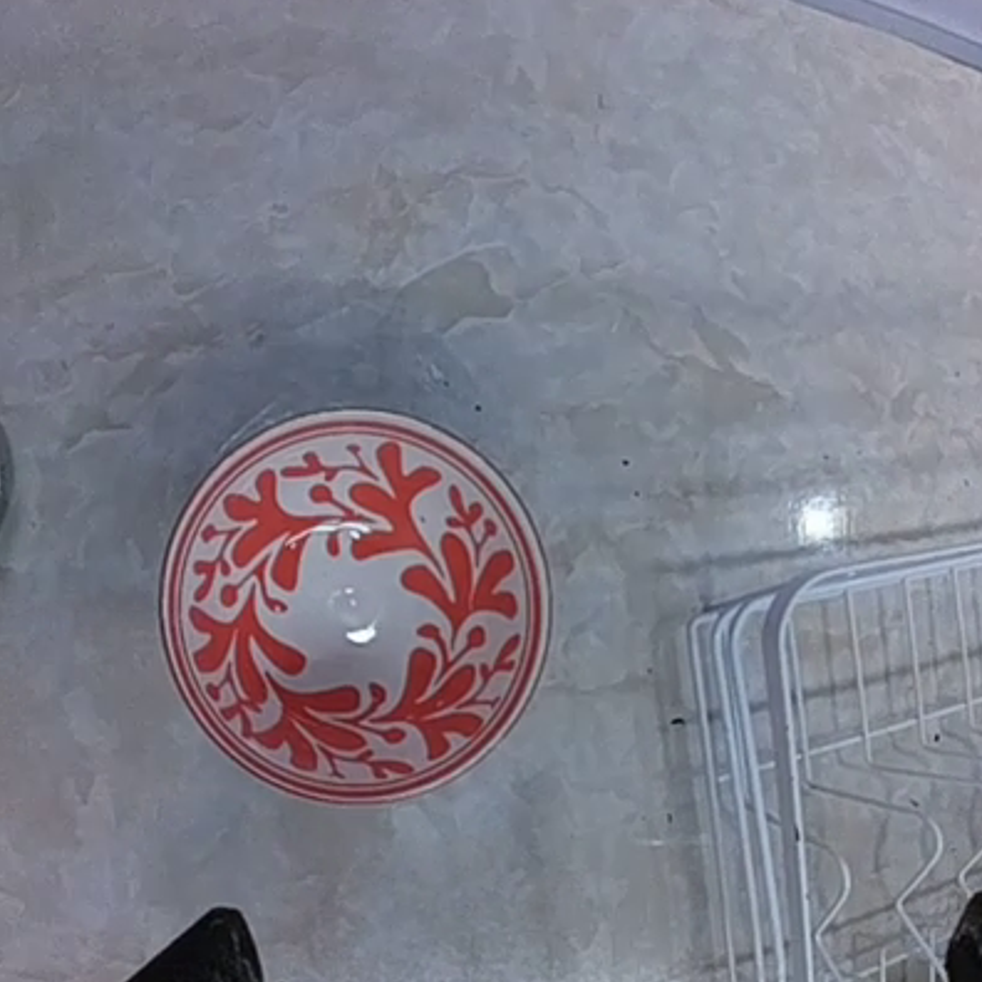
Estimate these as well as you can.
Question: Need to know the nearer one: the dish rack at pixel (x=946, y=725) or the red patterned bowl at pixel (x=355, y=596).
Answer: the red patterned bowl

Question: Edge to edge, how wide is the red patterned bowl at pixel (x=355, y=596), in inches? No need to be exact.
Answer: 4in

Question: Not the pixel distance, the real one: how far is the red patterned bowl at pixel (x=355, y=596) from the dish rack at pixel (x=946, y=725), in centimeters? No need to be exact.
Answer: 28cm

